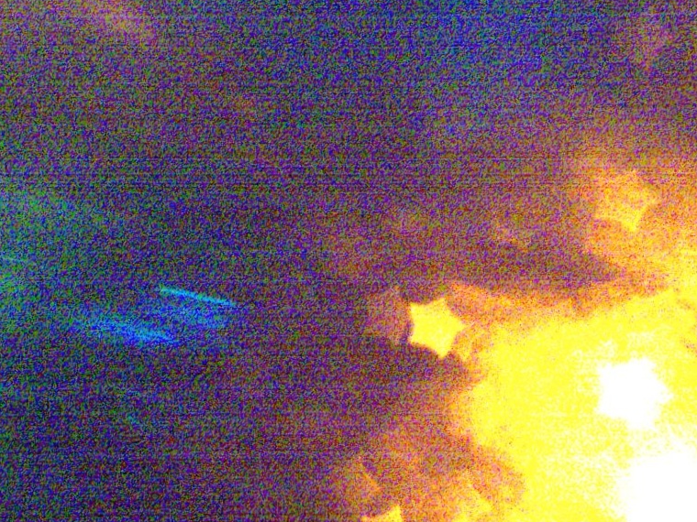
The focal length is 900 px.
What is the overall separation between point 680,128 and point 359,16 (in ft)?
99.1

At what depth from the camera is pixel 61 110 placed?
35.0 m

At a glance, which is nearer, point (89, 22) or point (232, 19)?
point (232, 19)

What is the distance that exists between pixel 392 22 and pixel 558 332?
92.5 ft

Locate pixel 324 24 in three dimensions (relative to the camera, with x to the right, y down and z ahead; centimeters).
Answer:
(-91, -835, 3256)

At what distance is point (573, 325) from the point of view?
2.22 meters

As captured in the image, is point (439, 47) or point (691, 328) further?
point (439, 47)

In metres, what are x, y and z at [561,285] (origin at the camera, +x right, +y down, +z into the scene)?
(0.49, 0.05, 2.13)

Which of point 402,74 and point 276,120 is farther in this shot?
point 276,120

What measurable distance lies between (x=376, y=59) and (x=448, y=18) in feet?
11.7

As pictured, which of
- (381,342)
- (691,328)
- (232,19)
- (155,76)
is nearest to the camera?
(691,328)

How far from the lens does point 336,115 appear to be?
30.3 m

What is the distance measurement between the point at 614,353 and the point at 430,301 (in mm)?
1568

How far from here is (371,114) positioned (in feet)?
127

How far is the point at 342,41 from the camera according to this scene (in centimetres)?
3496

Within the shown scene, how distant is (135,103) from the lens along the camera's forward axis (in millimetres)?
35452

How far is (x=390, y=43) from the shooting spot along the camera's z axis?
30.3 m

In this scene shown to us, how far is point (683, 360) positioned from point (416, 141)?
29.0 meters

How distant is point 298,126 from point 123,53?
26.4ft

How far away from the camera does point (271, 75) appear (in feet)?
112

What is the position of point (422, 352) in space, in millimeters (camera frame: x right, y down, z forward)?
(287, 344, 3641)

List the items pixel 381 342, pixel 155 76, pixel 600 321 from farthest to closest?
pixel 155 76
pixel 381 342
pixel 600 321

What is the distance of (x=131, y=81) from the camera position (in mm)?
35869
